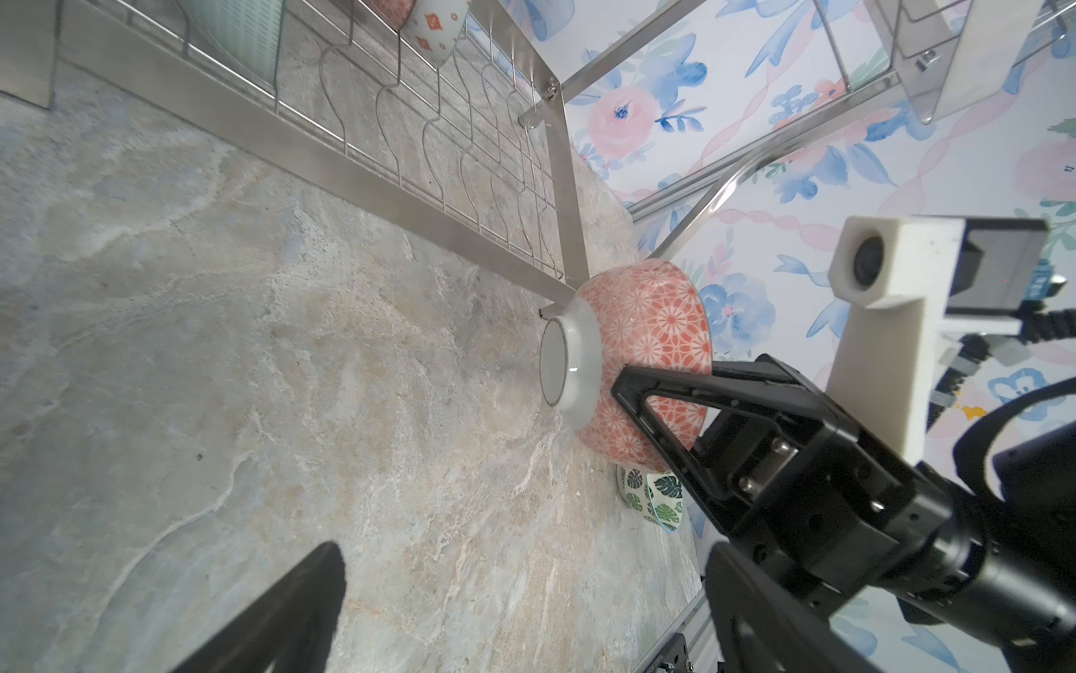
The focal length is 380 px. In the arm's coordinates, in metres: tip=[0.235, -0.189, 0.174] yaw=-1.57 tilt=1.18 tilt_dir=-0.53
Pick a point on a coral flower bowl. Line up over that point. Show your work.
Coral flower bowl: pixel (652, 332)
Going straight down, the gripper lands at: (264, 556)
Gap right in the image ≈ 0.074 m
Gap up in the image ≈ 0.086 m
Image right, in the arm's axes = (cos(yaw), sin(yaw)) = (cos(-1.57), sin(-1.57)) = (0.001, -1.000)
Image up, in the arm's axes = (-sin(yaw), cos(yaw)) = (1.000, 0.001)
Move = gap right × image right + gap up × image up = 0.074 × (0.001, -1.000) + 0.086 × (1.000, 0.001) = (0.086, -0.074) m
Target = tip + move = (0.235, -0.189) + (0.086, -0.074) = (0.321, -0.263) m
Length of the move = √(0.086² + (-0.074)²) = 0.113 m
Lined up before moving (within 0.02 m)? 0.113 ≥ 0.02, so no
